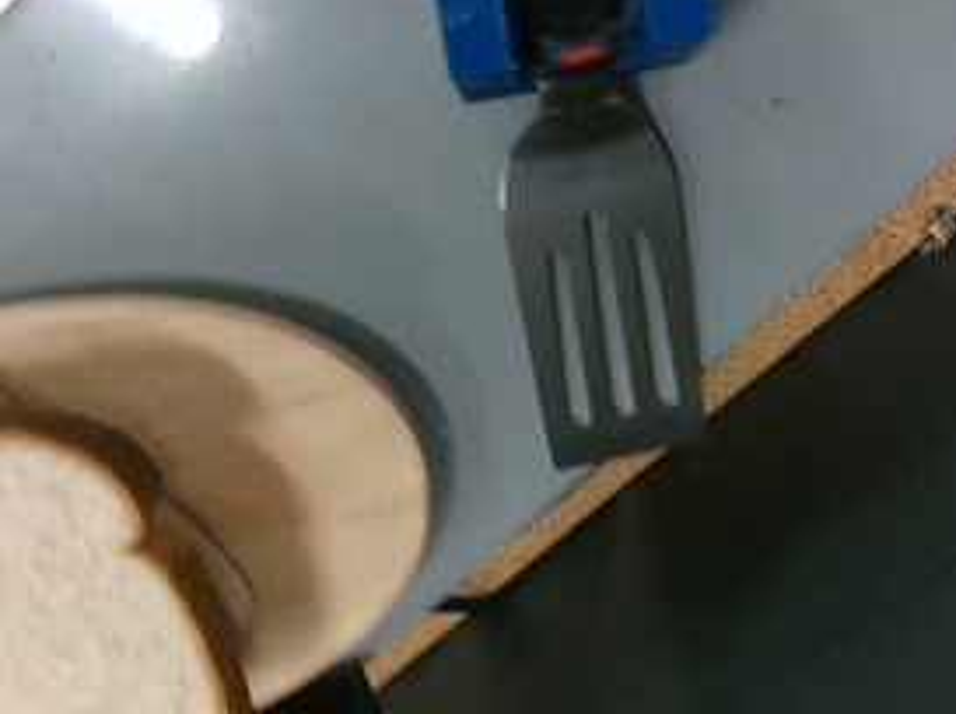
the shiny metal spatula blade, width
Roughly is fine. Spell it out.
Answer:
four centimetres
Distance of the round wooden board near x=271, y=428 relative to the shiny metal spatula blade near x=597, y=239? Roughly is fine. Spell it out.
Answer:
nine centimetres
